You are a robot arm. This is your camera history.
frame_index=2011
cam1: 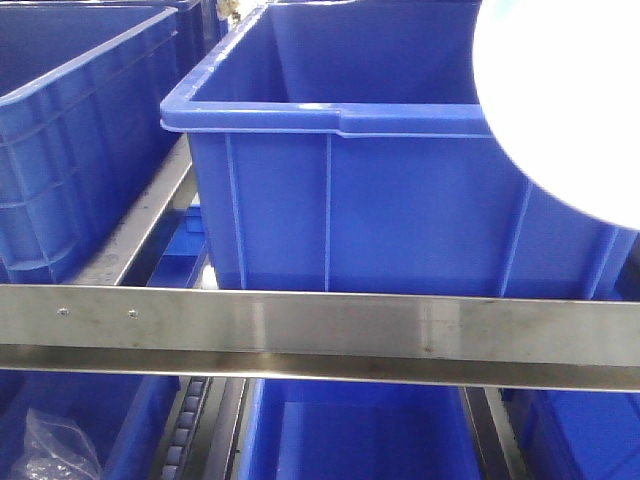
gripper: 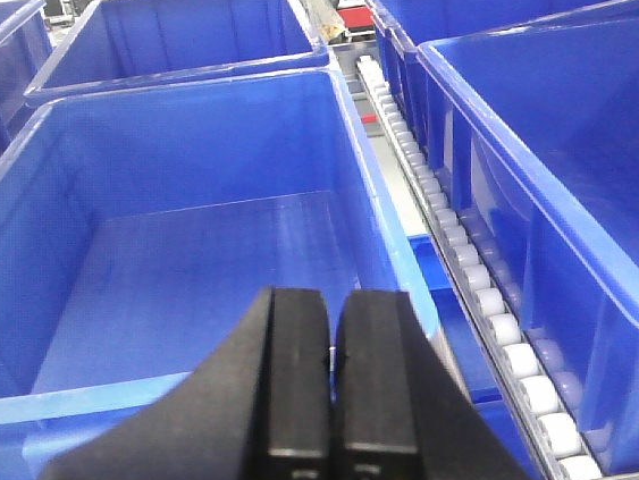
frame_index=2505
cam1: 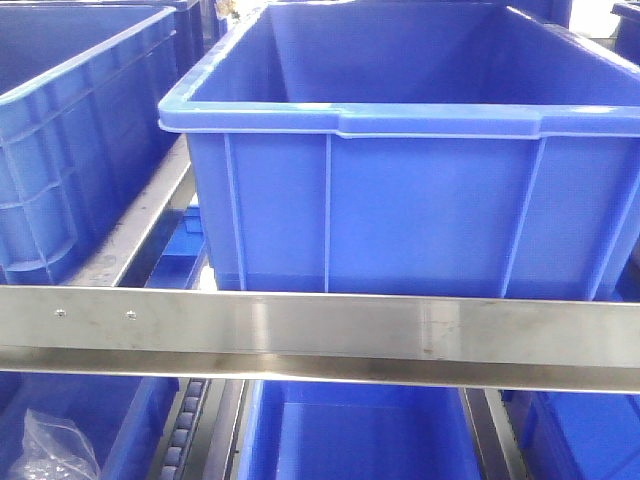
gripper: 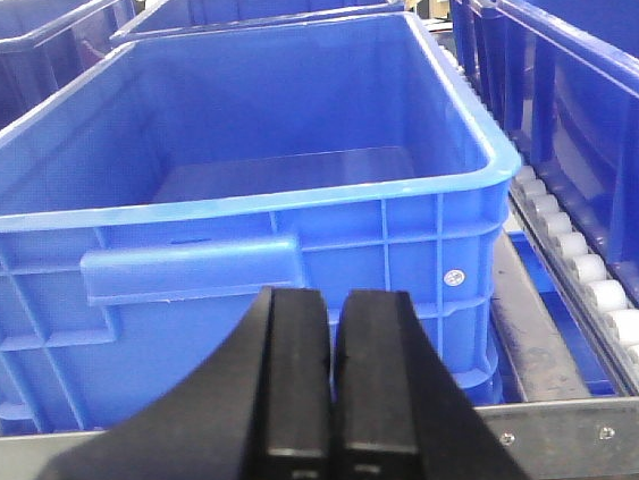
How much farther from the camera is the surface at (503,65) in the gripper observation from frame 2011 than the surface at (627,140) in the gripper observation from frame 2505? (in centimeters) 28.9 cm
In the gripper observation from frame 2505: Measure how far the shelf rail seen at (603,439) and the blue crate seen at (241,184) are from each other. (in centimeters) 43.5 cm
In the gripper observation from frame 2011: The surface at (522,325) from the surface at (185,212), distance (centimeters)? 40.1 cm
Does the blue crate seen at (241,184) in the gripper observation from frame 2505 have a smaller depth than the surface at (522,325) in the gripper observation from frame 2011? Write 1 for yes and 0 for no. 0
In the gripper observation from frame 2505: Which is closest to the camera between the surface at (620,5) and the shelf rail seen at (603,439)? the shelf rail seen at (603,439)
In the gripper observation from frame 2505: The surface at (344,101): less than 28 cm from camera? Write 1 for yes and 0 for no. 0
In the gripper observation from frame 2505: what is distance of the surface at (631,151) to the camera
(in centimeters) 37.8 cm
